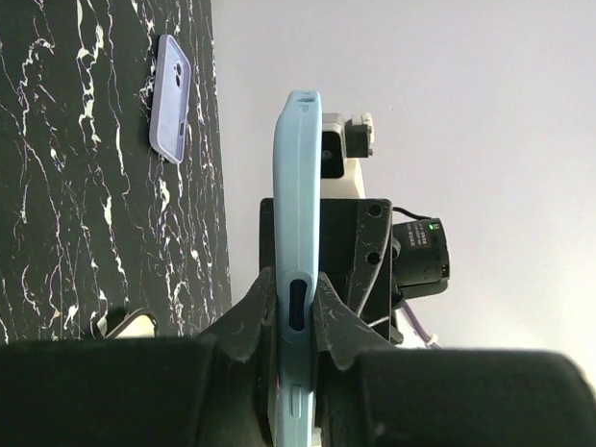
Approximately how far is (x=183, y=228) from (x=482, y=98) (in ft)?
1.98

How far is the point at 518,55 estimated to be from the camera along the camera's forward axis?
69.0cm

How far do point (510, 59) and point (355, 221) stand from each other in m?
0.65

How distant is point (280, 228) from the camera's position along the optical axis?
98 millimetres

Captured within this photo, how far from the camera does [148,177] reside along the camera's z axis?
0.45 meters

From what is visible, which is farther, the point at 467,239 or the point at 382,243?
the point at 467,239

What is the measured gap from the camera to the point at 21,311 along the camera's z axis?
0.26m

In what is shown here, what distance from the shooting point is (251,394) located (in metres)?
0.06

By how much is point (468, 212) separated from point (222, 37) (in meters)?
0.60

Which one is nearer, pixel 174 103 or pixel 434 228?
pixel 434 228

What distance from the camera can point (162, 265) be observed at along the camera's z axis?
48.5 cm

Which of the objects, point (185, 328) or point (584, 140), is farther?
point (584, 140)

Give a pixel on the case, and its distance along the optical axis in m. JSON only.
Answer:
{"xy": [293, 216], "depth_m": 0.096}

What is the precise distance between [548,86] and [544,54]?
59mm

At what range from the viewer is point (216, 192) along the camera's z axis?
70.7cm

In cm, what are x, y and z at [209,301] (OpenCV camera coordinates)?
(-15.9, 14.0, 67.1)

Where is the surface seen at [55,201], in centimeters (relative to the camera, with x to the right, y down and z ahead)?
(-19.2, -1.7, 29.5)

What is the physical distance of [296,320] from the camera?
0.346ft
